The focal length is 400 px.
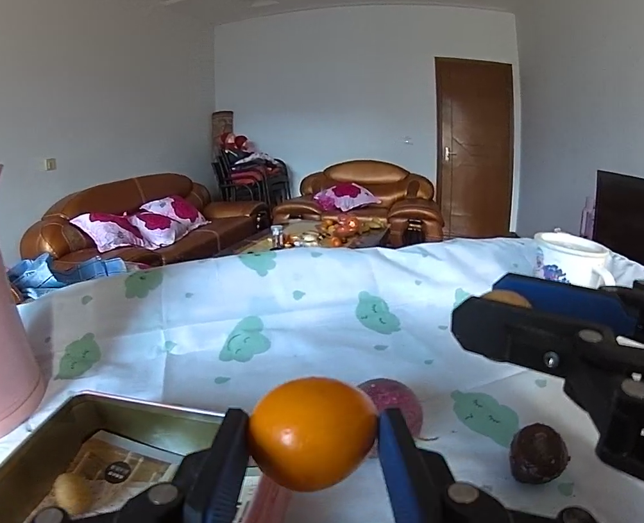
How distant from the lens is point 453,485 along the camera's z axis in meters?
0.074

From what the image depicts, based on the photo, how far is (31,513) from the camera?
148mm

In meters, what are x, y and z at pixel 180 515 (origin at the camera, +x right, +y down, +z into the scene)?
(-0.030, 0.053, 0.066)

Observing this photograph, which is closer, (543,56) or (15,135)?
(15,135)

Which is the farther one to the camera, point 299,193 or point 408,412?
point 299,193

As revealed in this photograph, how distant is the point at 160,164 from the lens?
355.4 centimetres

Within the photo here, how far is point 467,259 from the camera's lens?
494mm

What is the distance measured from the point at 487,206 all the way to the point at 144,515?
4552 millimetres

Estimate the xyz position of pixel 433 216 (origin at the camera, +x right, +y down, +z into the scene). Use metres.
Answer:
(0.982, -0.410, 3.365)

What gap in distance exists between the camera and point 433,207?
3.535 m

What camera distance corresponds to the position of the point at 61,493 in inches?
6.04

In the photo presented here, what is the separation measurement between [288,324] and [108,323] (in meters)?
0.193

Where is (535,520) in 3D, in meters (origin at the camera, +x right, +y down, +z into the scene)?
(0.048, 0.054, 0.063)

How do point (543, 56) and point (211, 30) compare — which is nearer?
point (543, 56)

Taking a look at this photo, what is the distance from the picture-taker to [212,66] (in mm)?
4343

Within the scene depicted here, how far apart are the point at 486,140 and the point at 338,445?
177.74 inches

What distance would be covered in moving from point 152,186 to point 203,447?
3326 millimetres

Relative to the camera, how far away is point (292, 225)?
2.497 m

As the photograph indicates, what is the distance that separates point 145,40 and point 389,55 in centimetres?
255.9

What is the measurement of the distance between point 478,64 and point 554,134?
1.411m

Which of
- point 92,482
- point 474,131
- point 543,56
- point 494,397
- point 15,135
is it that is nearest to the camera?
point 92,482

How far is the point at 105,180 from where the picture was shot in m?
2.866

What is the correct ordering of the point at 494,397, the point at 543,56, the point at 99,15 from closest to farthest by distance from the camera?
the point at 494,397 < the point at 99,15 < the point at 543,56
